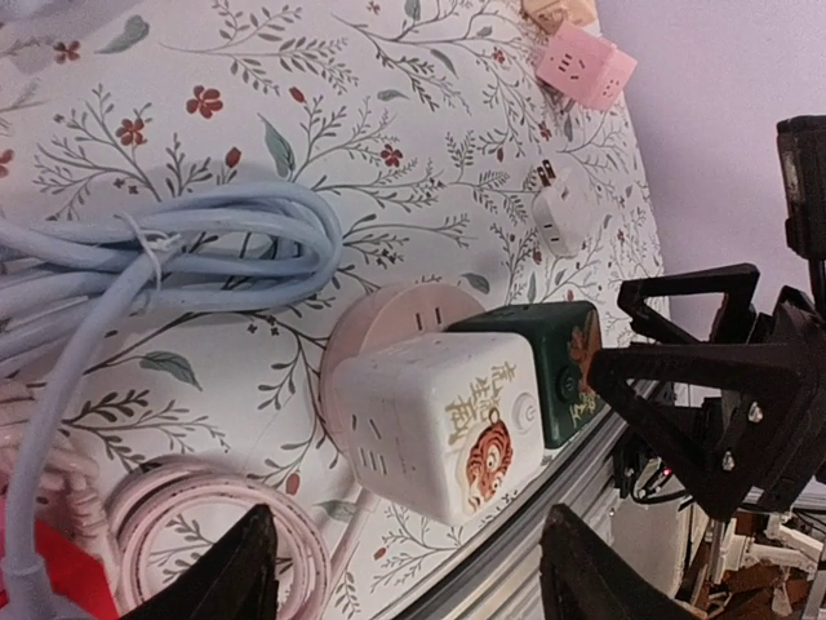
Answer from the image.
Give the vector from the gripper fingertips to the white adapter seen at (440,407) in cm, in the camera frame with x forward, y left, z up.

(3.3, -0.9, 2.2)

